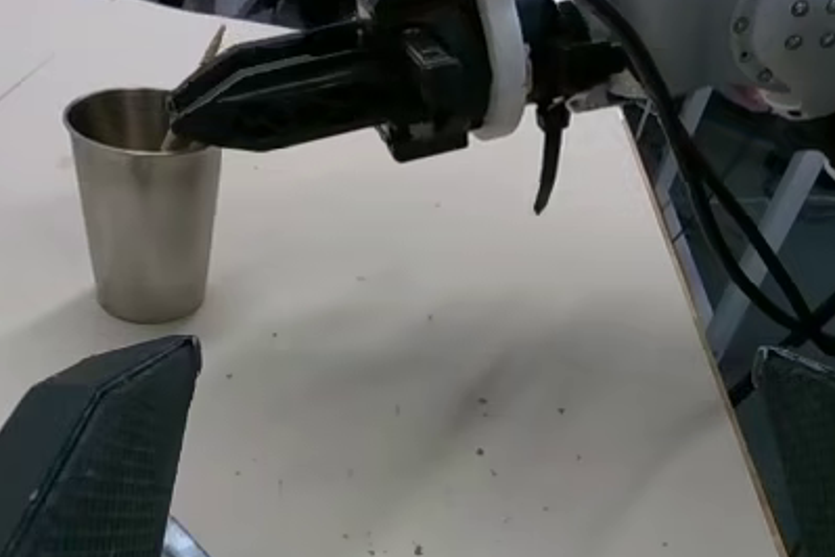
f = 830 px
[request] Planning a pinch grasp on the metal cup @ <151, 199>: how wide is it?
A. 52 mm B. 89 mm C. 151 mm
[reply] A. 52 mm
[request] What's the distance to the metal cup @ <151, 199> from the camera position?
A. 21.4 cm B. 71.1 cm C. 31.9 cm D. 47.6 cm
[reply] C. 31.9 cm
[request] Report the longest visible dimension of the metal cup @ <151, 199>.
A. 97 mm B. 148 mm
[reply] A. 97 mm
